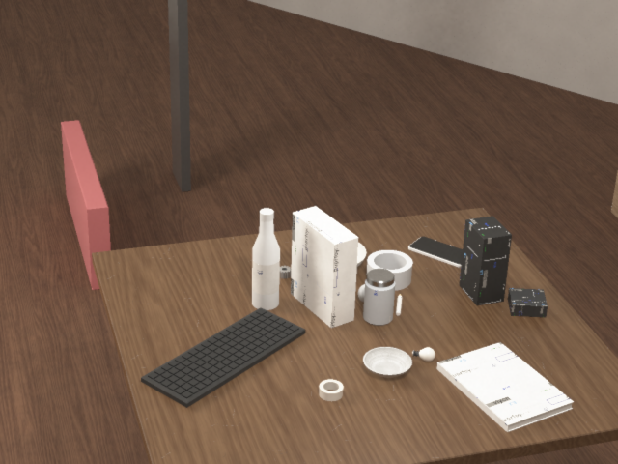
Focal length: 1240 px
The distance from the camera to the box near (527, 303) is 274 cm.
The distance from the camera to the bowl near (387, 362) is 257 cm.
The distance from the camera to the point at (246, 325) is 265 cm.
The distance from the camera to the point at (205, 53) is 605 cm.
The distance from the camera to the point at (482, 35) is 594 cm.
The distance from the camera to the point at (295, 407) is 243 cm.
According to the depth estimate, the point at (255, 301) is 274 cm from the camera.
